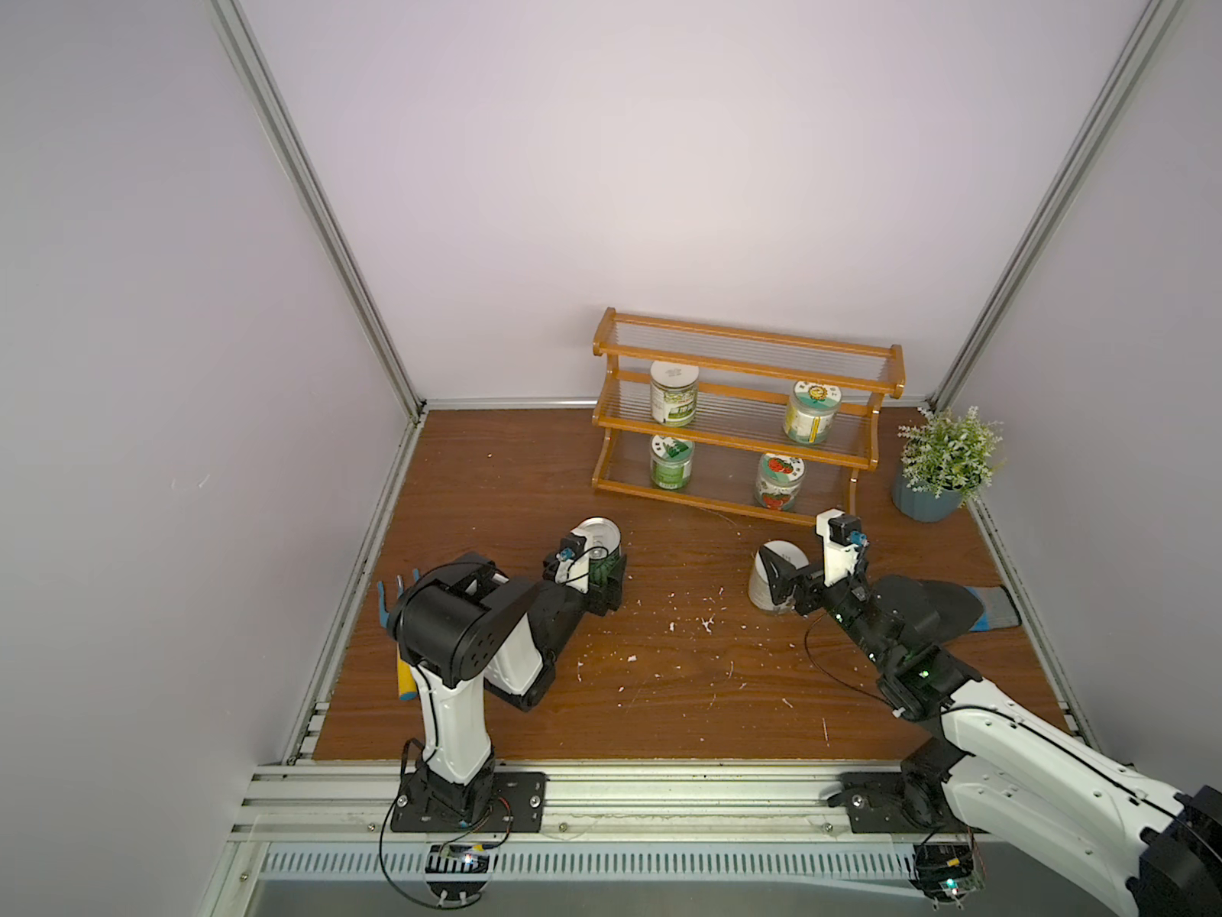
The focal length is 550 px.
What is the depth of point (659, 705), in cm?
83.4
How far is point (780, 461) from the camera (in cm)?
99.7
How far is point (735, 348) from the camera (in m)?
0.919
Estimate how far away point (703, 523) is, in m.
1.038
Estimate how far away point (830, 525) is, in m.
0.683
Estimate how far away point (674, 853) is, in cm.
71.7
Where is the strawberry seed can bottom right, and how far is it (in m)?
(777, 487), 0.987 m
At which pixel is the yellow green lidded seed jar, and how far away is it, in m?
(813, 411), 0.904 m
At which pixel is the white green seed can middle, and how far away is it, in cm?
(674, 384), 91.9 cm
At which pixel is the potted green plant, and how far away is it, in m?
(945, 462), 0.902 m
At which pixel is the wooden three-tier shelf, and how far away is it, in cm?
(748, 423), 99.0 cm
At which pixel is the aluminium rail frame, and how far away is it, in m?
(606, 821), 0.740 m
